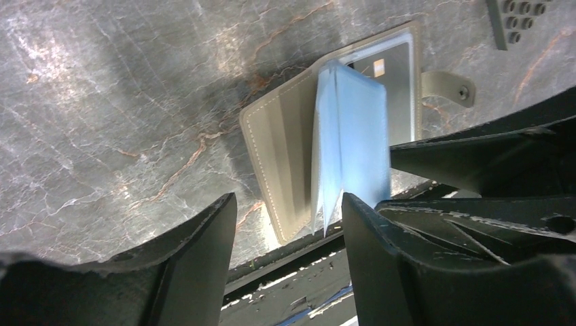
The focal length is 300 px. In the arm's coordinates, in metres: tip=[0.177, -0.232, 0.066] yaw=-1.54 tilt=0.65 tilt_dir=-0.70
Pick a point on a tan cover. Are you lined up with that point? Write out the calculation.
Tan cover: pixel (276, 119)
Going straight down, the gripper lands at: (251, 161)
Error right in the picture ≈ 0.018 m
Error up in the picture ≈ 0.026 m
Picture right, in the arm's axes = (cos(yaw), sin(yaw)) = (cos(-1.54), sin(-1.54)) = (0.031, -1.000)
Picture up, in the arm's axes = (-sin(yaw), cos(yaw)) = (1.000, 0.031)
Move = error right * picture right + error up * picture up = 0.018 * (0.031, -1.000) + 0.026 * (1.000, 0.031) = (0.027, -0.017) m
Target = tip + move = (0.177, -0.232) + (0.027, -0.017) = (0.204, -0.249) m
Distance to move = sqrt(0.027^2 + (-0.017)^2) = 0.032 m
Lined up (within 0.02 m)? 0.032 >= 0.02, so no
